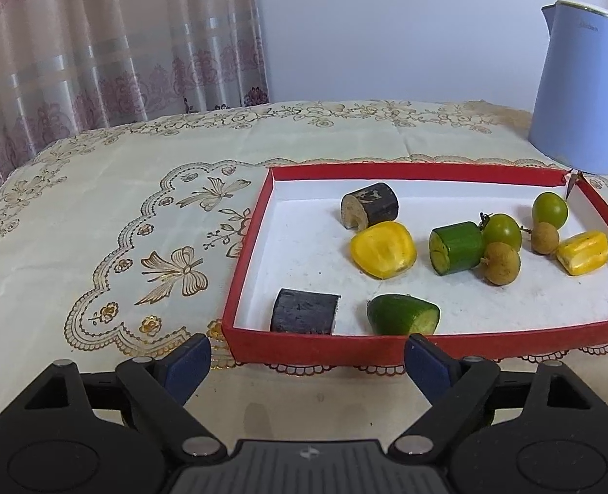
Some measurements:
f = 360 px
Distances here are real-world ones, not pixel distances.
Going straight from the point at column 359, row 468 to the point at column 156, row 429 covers 0.043 m.
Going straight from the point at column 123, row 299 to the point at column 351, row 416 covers 0.190 m.
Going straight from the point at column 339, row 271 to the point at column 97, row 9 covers 0.958 m.
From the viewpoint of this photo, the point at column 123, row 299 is 0.257 m away.
